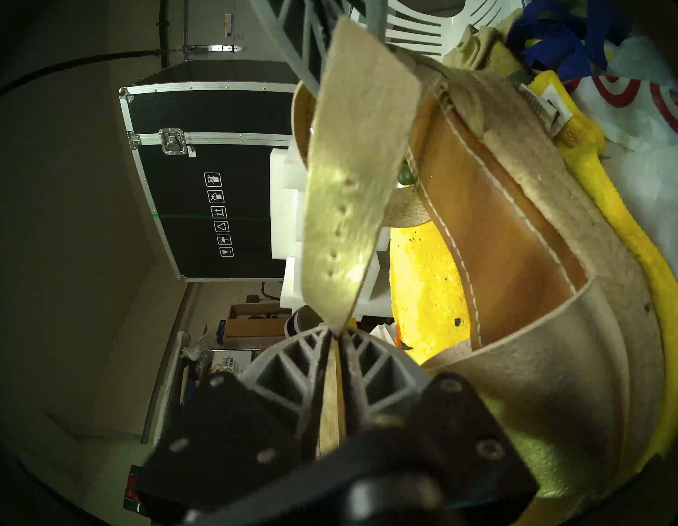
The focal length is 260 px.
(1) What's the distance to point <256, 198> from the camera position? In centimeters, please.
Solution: 115.5cm
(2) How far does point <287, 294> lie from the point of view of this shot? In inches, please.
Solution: 44.2in
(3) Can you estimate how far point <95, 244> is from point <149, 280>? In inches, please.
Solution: 33.0in
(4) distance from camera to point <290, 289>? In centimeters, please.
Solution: 111.9cm
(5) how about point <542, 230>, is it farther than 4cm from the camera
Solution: Yes
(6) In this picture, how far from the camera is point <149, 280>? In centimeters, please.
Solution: 299.0cm
